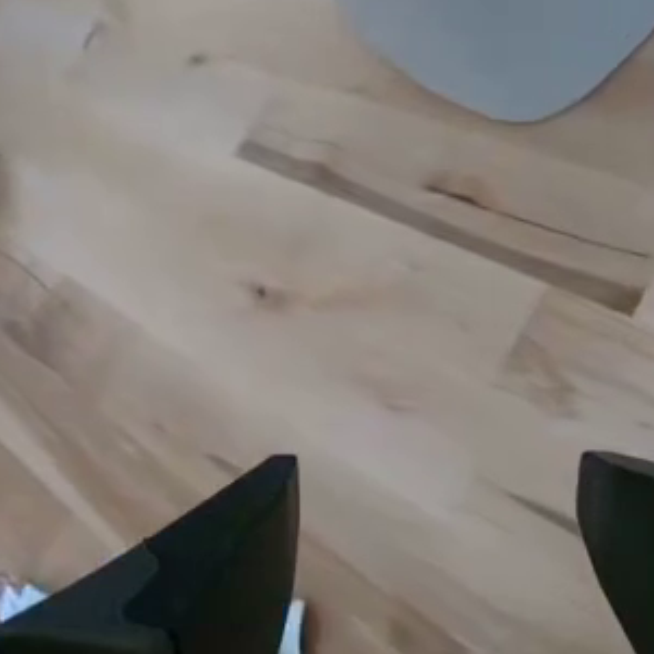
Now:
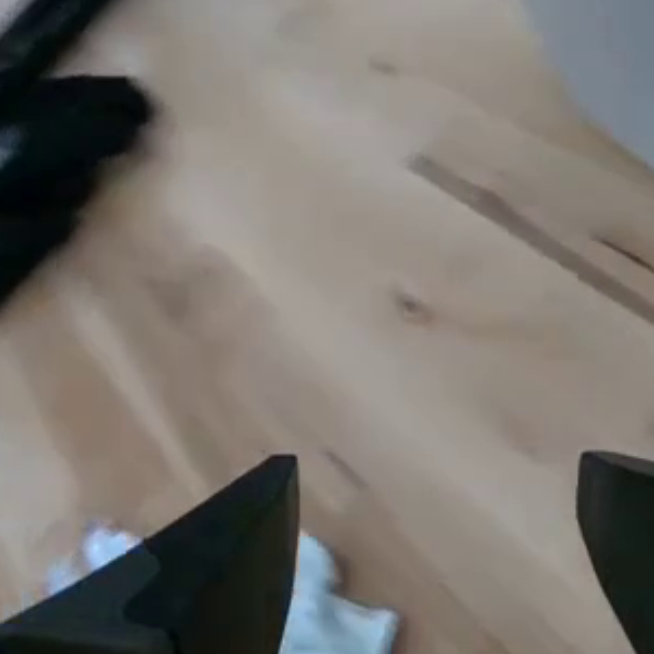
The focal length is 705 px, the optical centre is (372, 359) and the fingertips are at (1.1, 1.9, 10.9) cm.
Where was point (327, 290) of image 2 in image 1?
[181, 295]
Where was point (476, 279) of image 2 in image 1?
[319, 252]
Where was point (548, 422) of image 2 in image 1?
[410, 376]
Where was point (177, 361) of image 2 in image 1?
[52, 401]
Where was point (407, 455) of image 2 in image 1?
[284, 440]
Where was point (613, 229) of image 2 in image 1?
[437, 173]
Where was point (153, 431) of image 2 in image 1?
[42, 476]
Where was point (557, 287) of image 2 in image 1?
[394, 242]
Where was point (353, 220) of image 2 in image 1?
[194, 220]
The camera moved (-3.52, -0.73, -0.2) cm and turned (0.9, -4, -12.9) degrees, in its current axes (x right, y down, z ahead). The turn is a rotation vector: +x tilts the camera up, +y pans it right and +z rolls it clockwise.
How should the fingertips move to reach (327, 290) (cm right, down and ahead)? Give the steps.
In image 1: (181, 295)
Lens distortion: small
Without the rotation = (181, 295) rotated by (-0.9, 4, 12.9) degrees = (250, 272)
Shift in x = 250 - 327 = -77 px
Pixels from centre = 250 - 372 = -122 px
Depth = (focal length * move right - pixels from centre * move ahead) / shift = (705 * (-3.52) - (-122) * (-0.2)) / (-77) = (-2481.6 - 24.4) / (-77) = -2506 / (-77) = 32.5 cm
Right of the camera = (x - centre x) * depth / focal length = (327 - 372) * 32.5 / 705 = -2.1 cm
Down from the camera = (y - centre y) * depth / focal length = (290 - 359) * 32.5 / 705 = -3.2 cm
Offset = (right, down, depth) - fingertips = (-2.1, -3.2, 32.5) - (1.1, 1.9, 10.9) = (-3.2, -5.1, 21.6) cm
Would closing now pinch that exact spot? no
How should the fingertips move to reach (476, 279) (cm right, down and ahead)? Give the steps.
In image 1: (319, 252)
Lens distortion: small
Without the rotation = (319, 252) rotated by (-0.9, 4, 12.9) degrees = (392, 260)
Shift in x = 392 - 476 = -84 px
Pixels from centre = 392 - 372 = 20 px
Depth = (focal length * move right - pixels from centre * move ahead) / shift = (705 * (-3.52) - 20 * (-0.2)) / (-84) = (-2481.6 - (-4)) / (-84) = -2477.6 / (-84) = 29.5 cm
Right of the camera = (x - centre x) * depth / focal length = (476 - 372) * 29.5 / 705 = 4.4 cm
Down from the camera = (y - centre y) * depth / focal length = (279 - 359) * 29.5 / 705 = -3.3 cm
Offset = (right, down, depth) - fingertips = (4.4, -3.3, 29.5) - (1.1, 1.9, 10.9) = (3.3, -5.2, 18.6) cm
Would closing now pinch that exact spot? no
